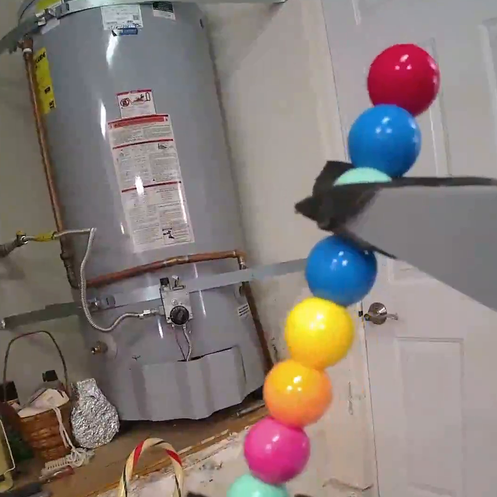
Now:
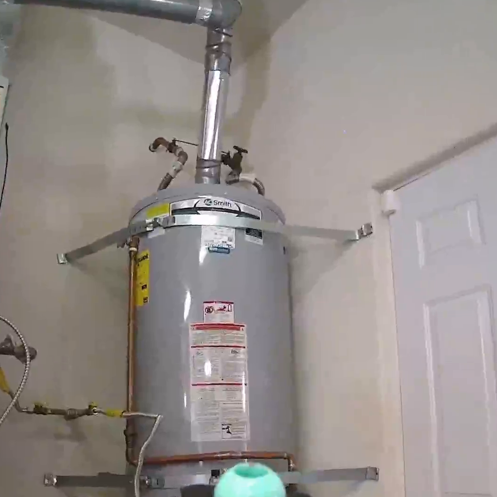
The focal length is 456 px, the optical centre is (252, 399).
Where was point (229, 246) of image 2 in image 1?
[137, 26]
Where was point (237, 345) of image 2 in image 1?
[164, 138]
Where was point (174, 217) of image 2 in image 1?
[68, 4]
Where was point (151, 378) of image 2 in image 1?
[75, 192]
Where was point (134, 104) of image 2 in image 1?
out of view
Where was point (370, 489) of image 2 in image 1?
hidden
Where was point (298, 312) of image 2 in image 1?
[228, 94]
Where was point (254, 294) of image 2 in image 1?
[174, 77]
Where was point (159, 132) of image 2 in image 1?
out of view
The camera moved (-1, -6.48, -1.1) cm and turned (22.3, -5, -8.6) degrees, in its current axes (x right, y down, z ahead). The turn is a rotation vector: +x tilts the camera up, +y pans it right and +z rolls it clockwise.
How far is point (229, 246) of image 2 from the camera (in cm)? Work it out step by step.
In image 1: (137, 26)
Lens distortion: too large to triangulate
Estimated depth ≈ 153.1 cm
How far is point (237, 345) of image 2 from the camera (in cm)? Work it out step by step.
In image 1: (164, 138)
Lens distortion: too large to triangulate
Estimated depth ≈ 150.0 cm
